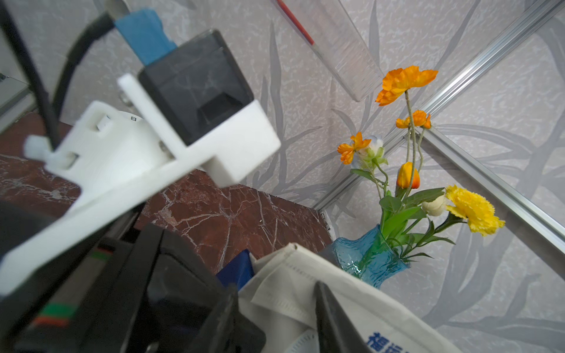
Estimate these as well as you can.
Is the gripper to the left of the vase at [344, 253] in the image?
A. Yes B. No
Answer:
A. Yes
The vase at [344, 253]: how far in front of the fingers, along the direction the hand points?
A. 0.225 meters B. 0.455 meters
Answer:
A. 0.225 meters
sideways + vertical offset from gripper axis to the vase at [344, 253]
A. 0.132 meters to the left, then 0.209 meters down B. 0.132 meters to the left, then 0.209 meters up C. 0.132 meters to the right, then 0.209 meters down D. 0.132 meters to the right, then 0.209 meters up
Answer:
C. 0.132 meters to the right, then 0.209 meters down
